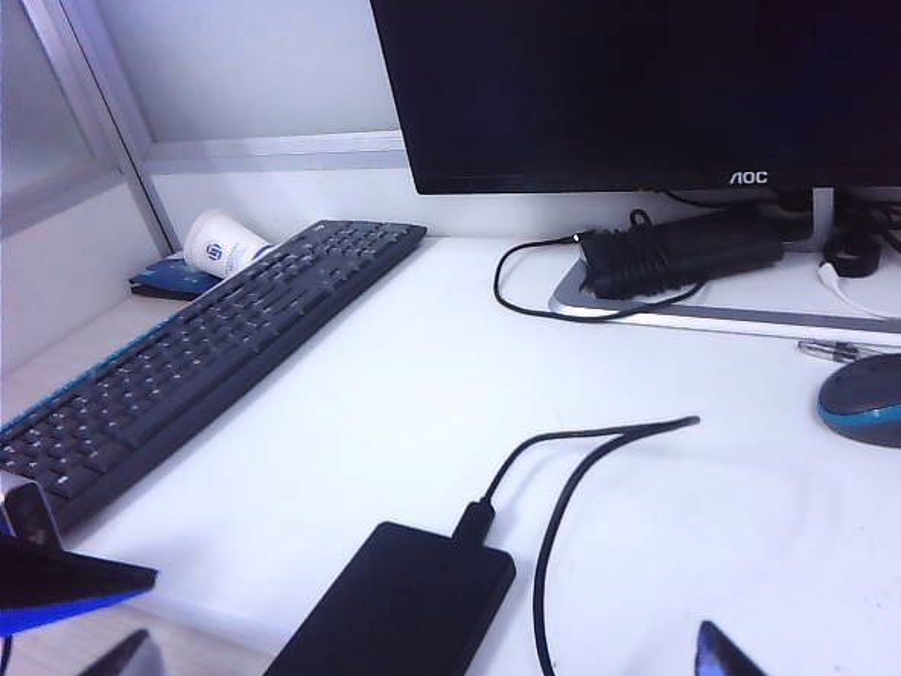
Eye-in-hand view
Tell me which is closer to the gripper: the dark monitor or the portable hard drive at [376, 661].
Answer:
portable hard drive
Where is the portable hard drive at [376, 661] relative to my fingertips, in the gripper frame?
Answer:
1.8 inches left, 7.2 inches down, 4.9 inches forward
